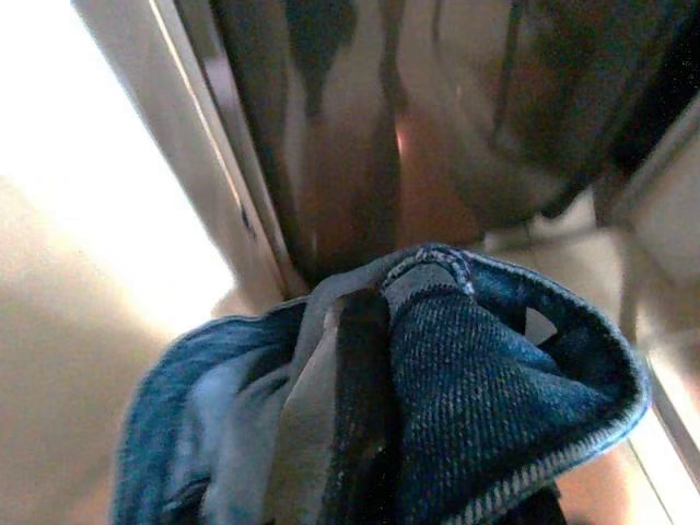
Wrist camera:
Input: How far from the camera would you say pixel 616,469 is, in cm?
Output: 68.6 cm
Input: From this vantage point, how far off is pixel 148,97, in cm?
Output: 23.4 cm
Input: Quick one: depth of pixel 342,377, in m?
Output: 0.065 m
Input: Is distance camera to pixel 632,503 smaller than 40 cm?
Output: no
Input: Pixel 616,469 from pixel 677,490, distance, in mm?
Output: 88 mm
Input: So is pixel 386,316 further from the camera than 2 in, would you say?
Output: yes
